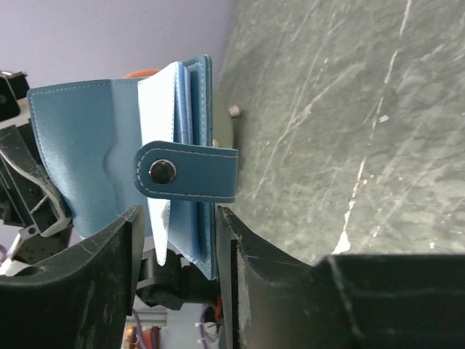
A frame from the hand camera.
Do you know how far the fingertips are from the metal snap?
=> About 4.0 cm.
